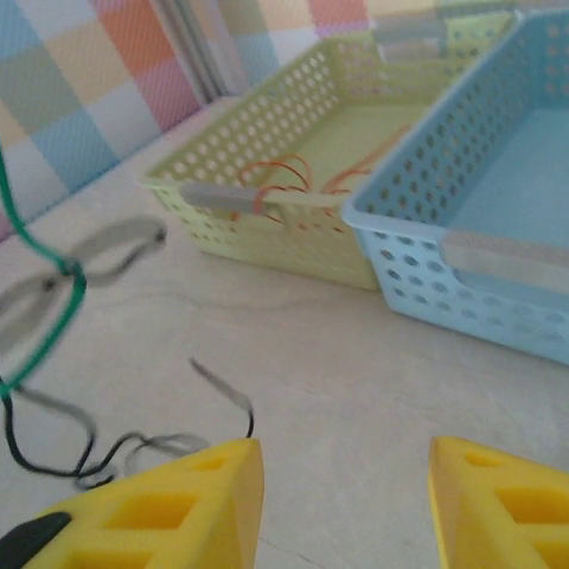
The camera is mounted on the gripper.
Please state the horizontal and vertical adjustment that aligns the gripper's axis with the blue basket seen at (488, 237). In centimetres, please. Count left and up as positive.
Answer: -6.2, 0.4
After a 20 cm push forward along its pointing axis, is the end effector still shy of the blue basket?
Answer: no
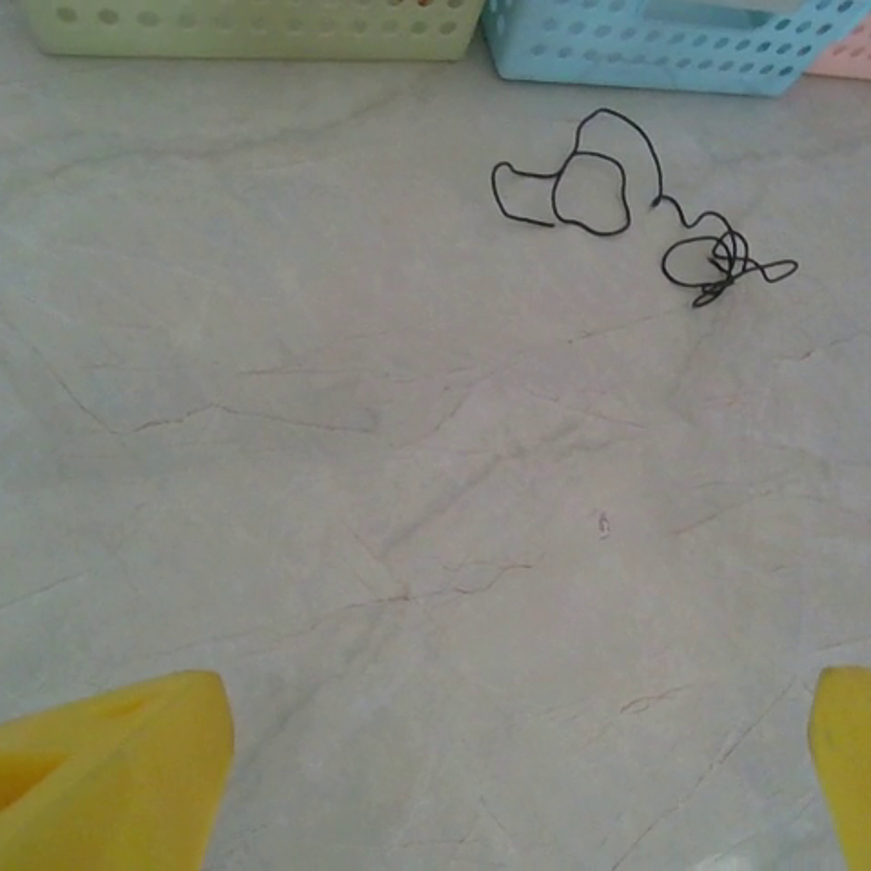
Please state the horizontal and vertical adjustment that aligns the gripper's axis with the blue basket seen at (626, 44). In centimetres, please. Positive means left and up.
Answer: -5.8, 9.5
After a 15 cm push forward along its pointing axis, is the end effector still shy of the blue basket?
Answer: yes
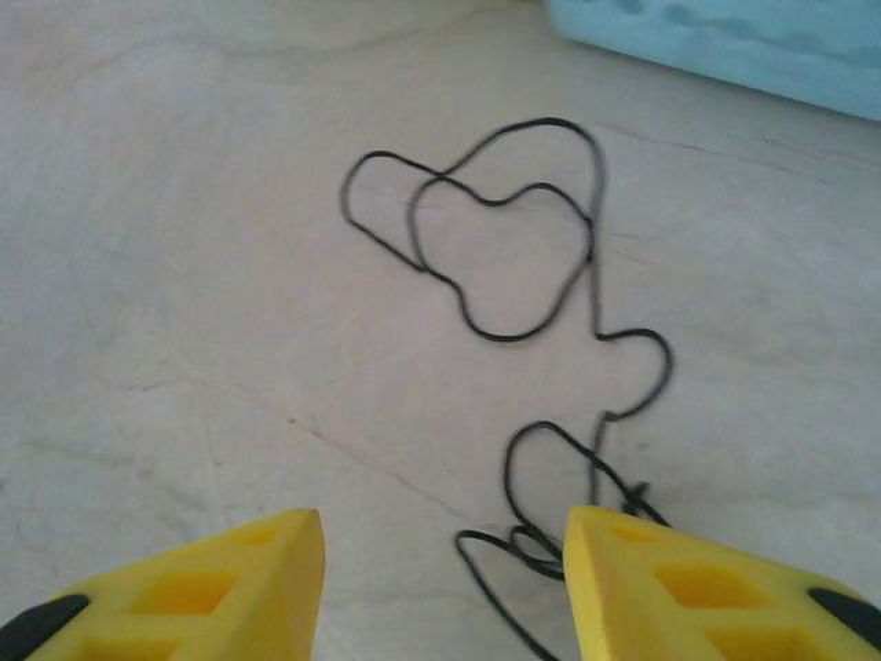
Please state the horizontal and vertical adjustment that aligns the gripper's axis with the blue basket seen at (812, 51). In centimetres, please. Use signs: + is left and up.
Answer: -8.4, 7.6
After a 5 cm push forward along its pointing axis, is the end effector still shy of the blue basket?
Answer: yes
